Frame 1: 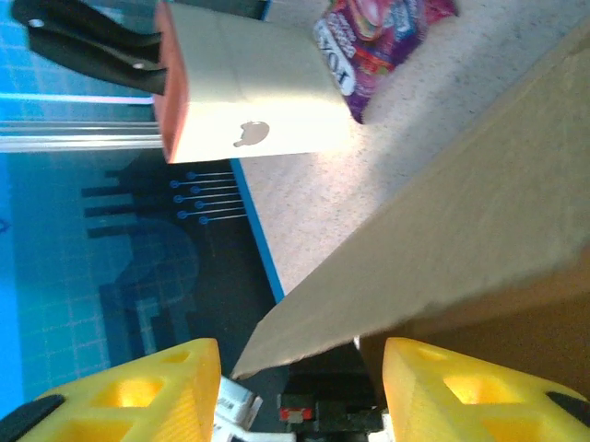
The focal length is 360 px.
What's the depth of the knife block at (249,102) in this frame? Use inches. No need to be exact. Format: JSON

{"value_in": 14}

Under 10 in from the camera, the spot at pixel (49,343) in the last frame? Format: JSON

{"value": false}

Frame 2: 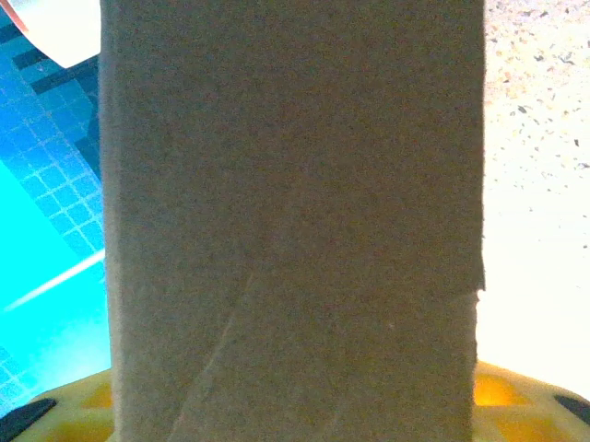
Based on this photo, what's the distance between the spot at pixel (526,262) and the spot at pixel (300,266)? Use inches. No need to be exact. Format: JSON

{"value_in": 9}

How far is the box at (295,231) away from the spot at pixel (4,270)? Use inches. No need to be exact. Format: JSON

{"value_in": 31}

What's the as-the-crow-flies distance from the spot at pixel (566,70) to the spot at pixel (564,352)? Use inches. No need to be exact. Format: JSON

{"value_in": 8}

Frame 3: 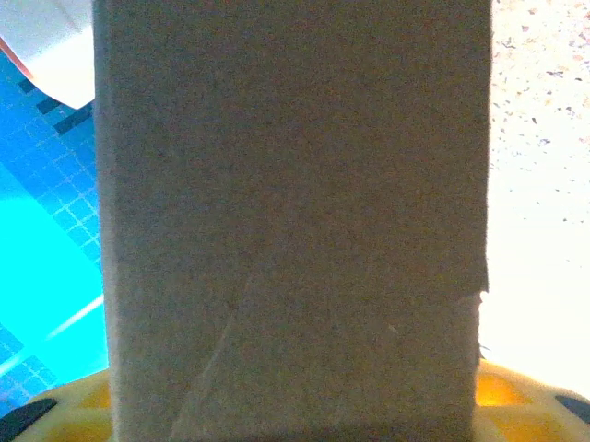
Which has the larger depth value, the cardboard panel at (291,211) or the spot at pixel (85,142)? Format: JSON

{"value": "spot at pixel (85,142)"}

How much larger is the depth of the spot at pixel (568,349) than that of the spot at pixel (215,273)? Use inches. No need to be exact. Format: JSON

{"value_in": 8}

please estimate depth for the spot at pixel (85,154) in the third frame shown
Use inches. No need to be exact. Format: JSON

{"value_in": 26}

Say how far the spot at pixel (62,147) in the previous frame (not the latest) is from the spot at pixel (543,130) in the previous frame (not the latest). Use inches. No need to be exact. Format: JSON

{"value_in": 27}

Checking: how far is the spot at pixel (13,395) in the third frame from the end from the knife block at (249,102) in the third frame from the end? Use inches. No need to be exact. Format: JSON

{"value_in": 20}

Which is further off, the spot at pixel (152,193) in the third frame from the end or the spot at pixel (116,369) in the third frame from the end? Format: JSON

{"value": "spot at pixel (152,193) in the third frame from the end"}

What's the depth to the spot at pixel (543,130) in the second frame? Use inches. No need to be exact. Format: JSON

{"value_in": 7}

